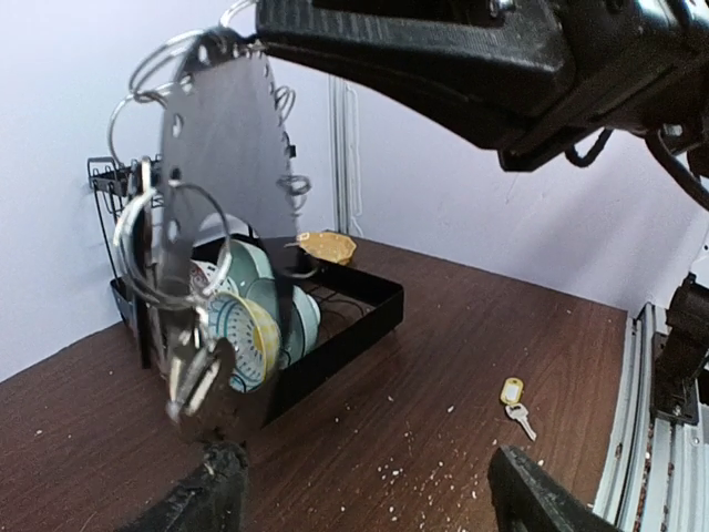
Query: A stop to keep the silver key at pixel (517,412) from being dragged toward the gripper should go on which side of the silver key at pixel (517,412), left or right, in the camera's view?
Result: Left.
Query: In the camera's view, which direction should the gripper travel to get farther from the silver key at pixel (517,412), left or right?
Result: Left.
